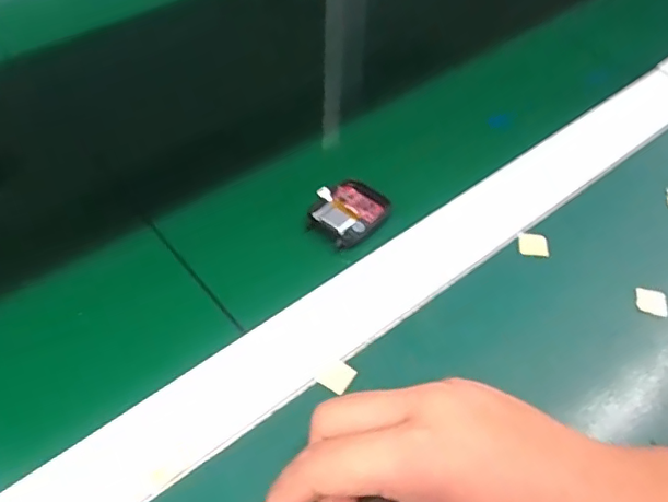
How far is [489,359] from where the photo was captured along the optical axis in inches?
12.45

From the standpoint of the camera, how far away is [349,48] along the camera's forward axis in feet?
2.79

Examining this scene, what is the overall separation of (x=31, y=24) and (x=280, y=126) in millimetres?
634

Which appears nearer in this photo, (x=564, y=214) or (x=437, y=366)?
(x=437, y=366)

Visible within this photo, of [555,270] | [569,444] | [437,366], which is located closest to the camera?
[569,444]

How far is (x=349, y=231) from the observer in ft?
1.15

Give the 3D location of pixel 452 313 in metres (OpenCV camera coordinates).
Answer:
(0.064, 0.034, 0.329)

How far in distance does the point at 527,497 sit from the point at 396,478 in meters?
0.04

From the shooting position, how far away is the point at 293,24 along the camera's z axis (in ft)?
3.61

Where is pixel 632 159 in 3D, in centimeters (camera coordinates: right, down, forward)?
(20.0, -6.1, 41.0)

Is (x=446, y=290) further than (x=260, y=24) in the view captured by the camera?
No

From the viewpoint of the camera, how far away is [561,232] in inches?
14.43

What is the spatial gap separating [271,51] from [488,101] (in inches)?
22.72

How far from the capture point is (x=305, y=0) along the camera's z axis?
1.07 metres

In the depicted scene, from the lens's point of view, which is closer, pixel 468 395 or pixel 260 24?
pixel 468 395

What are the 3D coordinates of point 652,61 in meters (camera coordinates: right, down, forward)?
(0.256, -0.152, 0.494)

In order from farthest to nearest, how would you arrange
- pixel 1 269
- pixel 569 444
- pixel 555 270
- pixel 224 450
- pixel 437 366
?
pixel 1 269
pixel 555 270
pixel 437 366
pixel 224 450
pixel 569 444

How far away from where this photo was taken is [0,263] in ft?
3.52

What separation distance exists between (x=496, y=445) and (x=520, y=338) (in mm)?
125

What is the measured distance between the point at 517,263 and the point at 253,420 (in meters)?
0.17

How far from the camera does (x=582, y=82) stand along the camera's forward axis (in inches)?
20.92

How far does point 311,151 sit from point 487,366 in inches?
36.05

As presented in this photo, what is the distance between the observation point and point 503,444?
0.699ft
